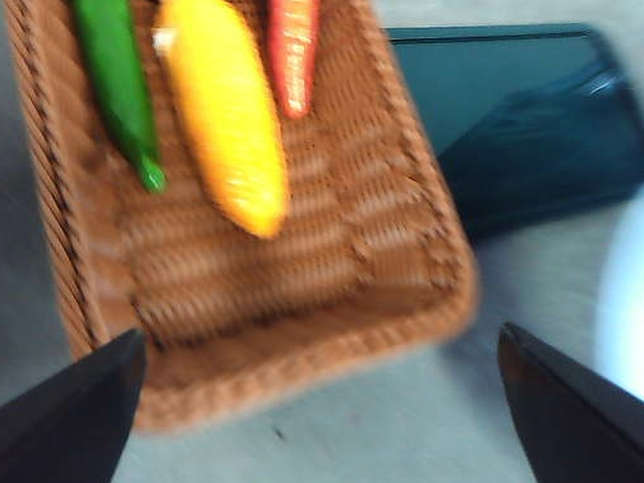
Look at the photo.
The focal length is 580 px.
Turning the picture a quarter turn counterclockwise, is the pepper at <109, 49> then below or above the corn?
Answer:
Below
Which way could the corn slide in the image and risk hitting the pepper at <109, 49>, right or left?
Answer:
Left
